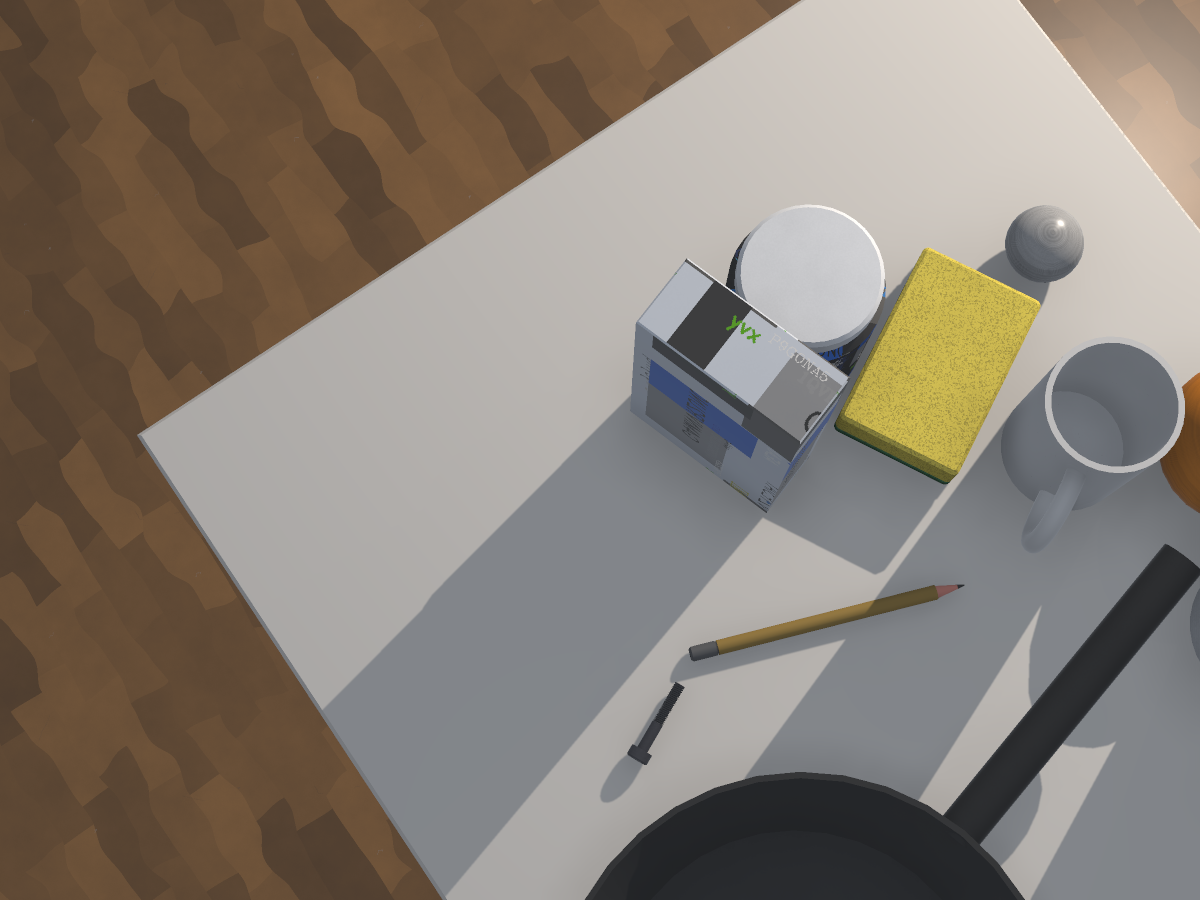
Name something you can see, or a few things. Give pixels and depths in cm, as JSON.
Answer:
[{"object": "ball", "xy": [1044, 243], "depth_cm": 99.1}, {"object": "bolt", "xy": [655, 727], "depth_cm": 97.2}]

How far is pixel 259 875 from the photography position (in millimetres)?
1833

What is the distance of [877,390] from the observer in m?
0.98

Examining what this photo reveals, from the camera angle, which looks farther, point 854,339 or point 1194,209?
point 1194,209

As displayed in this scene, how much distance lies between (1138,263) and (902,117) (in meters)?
0.15

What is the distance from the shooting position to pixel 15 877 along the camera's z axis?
1833 mm

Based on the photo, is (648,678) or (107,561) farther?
(107,561)

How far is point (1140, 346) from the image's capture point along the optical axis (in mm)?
914

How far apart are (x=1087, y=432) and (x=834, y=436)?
5.11 inches

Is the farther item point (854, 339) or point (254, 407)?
point (254, 407)

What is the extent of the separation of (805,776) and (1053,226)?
0.30 metres

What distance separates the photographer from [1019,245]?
3.273 feet

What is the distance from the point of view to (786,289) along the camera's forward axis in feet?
2.97

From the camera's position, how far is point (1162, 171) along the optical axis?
1.97 m

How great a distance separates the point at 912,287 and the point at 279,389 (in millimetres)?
330

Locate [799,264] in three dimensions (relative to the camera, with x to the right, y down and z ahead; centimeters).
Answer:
(9.3, -8.6, 90.9)

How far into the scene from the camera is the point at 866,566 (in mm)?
996

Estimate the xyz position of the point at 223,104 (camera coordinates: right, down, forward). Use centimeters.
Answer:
(-38.2, -35.1, 198.7)
